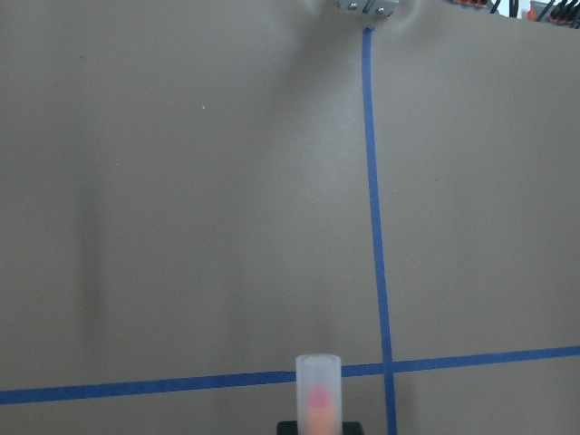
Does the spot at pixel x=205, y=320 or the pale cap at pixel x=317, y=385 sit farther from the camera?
The spot at pixel x=205, y=320.
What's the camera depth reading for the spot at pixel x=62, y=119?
~36.3 cm.
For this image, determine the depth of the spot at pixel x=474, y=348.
~42.6 cm.
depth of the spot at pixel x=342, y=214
~41.5 cm.
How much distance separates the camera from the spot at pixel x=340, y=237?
~41.0 cm.
